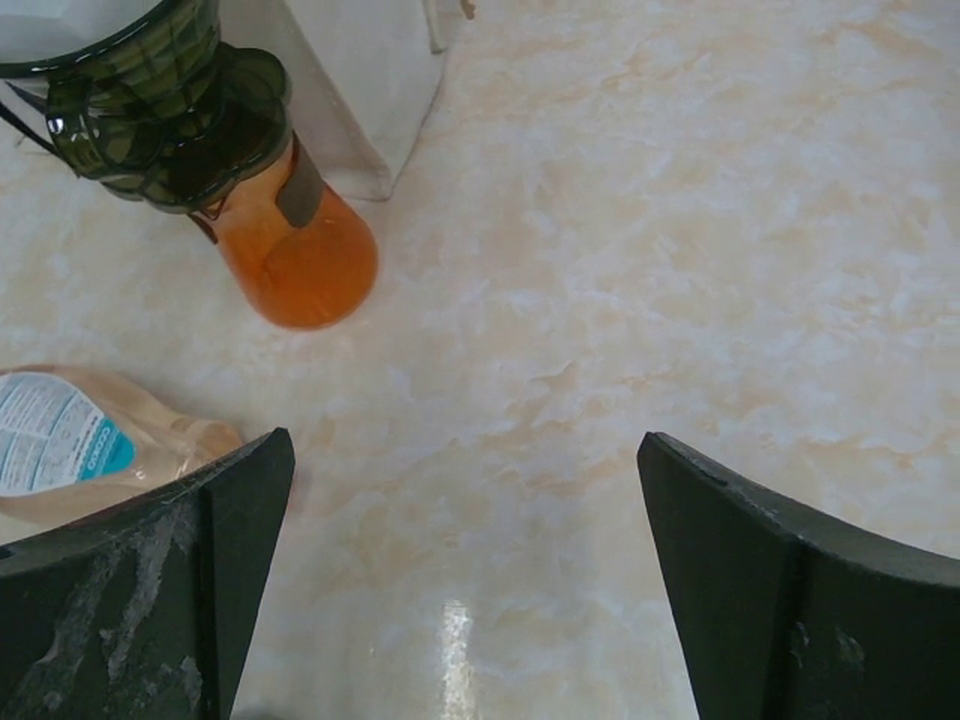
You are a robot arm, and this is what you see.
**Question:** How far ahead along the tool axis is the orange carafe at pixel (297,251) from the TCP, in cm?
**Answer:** 17.3 cm

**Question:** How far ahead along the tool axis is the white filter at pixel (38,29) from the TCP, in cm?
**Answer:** 10.6 cm

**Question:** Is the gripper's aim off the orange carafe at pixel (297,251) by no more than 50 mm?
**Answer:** no

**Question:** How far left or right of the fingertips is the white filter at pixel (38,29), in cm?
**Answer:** left by 12.6 cm

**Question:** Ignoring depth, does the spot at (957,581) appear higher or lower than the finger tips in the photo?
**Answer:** lower

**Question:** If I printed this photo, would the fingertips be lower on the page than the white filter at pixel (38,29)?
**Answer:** yes

